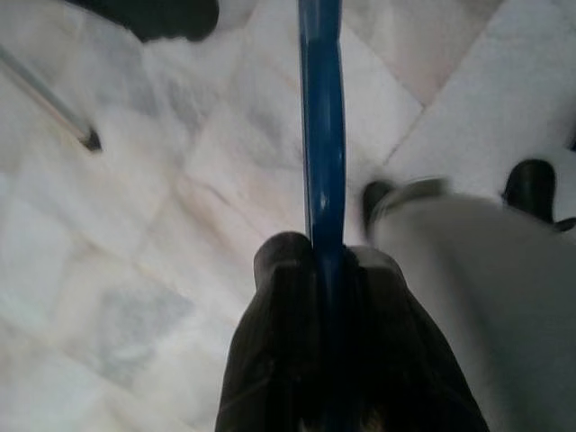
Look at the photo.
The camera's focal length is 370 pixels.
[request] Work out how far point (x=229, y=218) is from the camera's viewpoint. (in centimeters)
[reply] 64.9 cm.
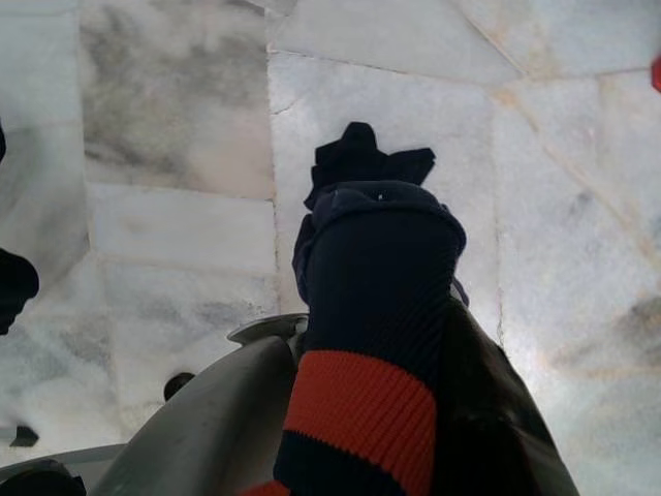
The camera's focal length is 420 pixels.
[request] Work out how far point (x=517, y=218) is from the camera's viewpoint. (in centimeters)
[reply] 60.2 cm.
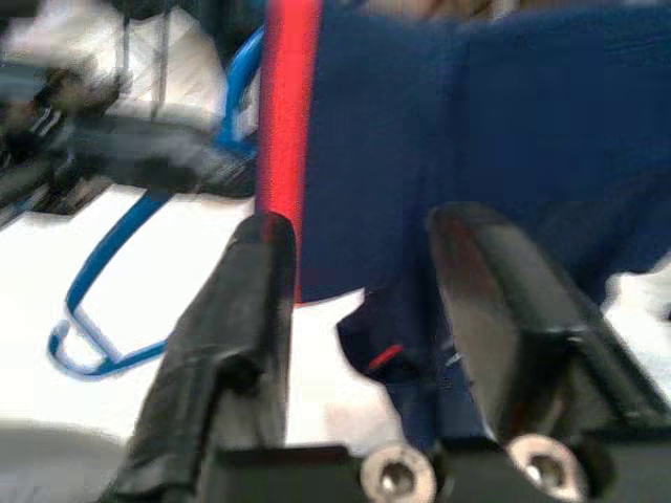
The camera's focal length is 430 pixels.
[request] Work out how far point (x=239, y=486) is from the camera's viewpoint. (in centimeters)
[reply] 5.7 cm.
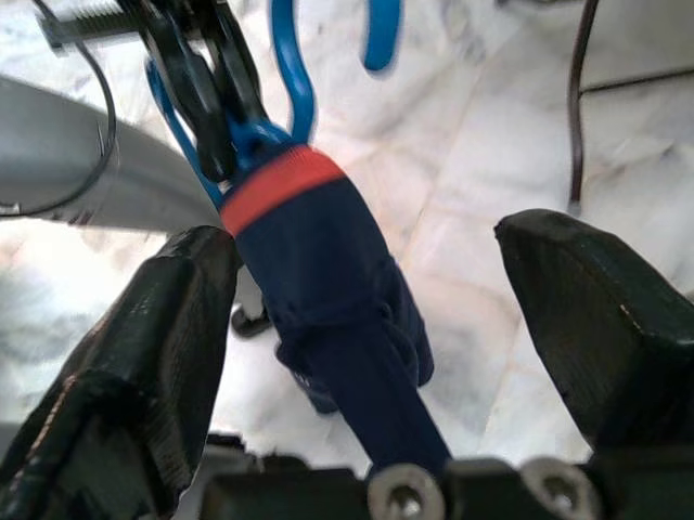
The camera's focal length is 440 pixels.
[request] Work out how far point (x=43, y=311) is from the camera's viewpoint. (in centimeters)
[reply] 89.2 cm.
